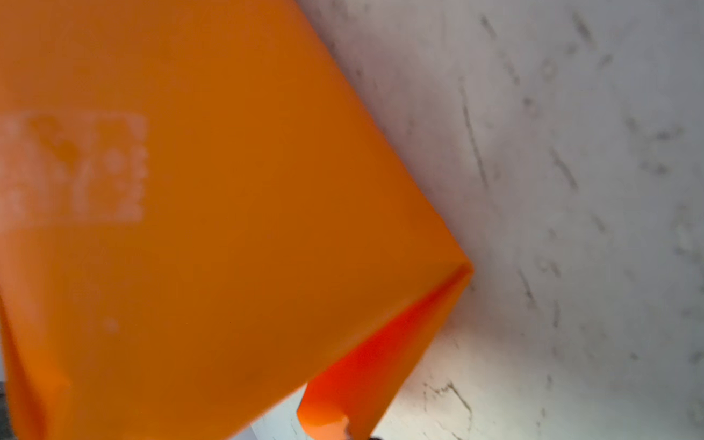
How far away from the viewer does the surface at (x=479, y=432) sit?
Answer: Maybe 10.8 cm.
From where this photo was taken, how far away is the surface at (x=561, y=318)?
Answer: I'd say 7.5 cm.
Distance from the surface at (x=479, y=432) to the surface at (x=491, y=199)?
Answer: Roughly 7.3 cm in a straight line.
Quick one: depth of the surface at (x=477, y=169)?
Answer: It's 7.9 cm away.
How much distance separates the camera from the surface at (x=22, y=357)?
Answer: I'd estimate 6.4 cm.
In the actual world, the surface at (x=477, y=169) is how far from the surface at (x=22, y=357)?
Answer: Estimated: 9.3 cm.
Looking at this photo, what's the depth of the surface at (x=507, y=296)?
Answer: About 8.4 cm from the camera.
